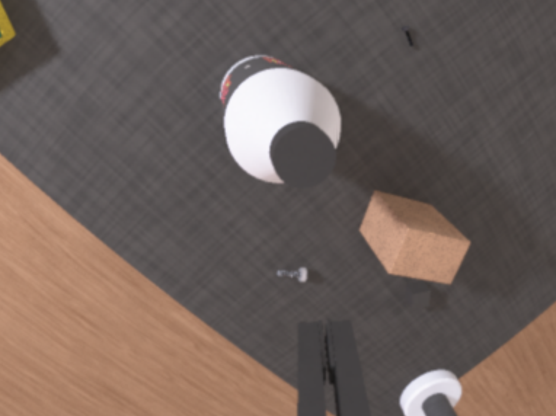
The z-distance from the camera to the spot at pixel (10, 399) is 150.2 centimeters.
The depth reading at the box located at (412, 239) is 36.4 centimeters.
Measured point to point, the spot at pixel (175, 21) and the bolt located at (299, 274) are 27.0 centimeters apart.
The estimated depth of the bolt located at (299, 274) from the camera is 45.3 centimeters.
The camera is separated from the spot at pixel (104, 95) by 36.4 centimeters.
